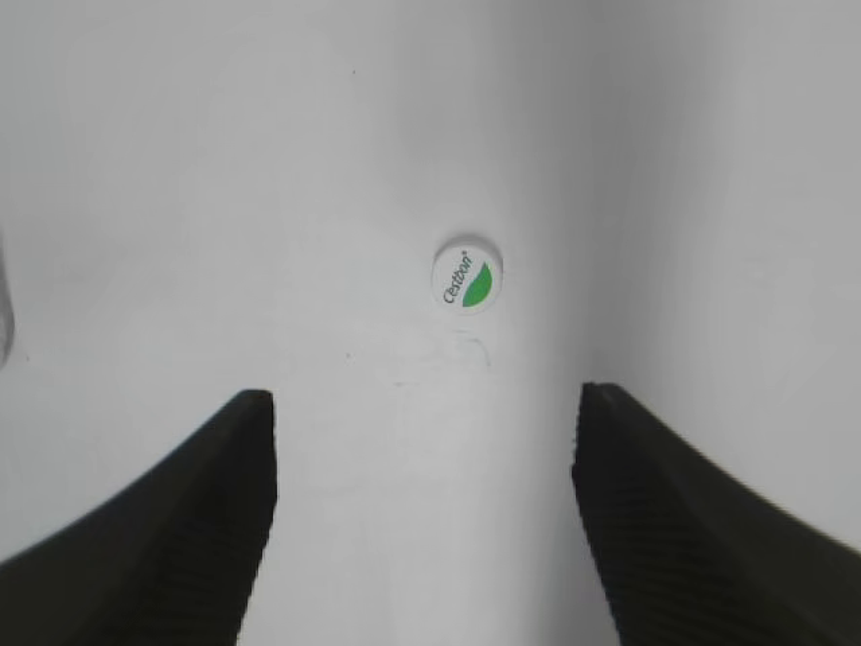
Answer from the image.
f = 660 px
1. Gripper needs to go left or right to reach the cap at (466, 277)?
For the cap at (466, 277), it's right.
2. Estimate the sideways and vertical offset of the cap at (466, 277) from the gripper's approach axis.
It's 2.0 centimeters to the right and 3.6 centimeters down in the gripper's frame.
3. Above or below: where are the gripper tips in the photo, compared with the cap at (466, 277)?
The gripper tips appear below the cap at (466, 277) in the photo.
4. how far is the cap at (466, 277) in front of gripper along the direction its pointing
Roughly 16.1 centimeters.
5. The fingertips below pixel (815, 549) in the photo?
No.
